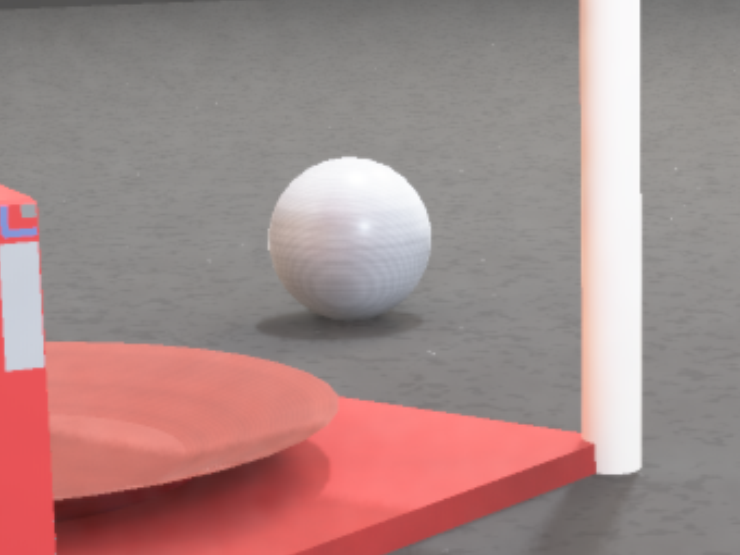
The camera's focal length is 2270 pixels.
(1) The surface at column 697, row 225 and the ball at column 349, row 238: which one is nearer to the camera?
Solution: The ball at column 349, row 238.
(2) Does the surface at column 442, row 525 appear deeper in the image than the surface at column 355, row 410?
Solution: No.
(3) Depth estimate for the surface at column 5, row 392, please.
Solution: About 36.6 cm.
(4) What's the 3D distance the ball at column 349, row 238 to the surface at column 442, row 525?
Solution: About 32.5 cm.
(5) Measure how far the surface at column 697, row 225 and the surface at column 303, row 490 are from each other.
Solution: About 64.9 cm.
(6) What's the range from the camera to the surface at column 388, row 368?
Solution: About 93.4 cm.
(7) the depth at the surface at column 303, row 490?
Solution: About 70.5 cm.
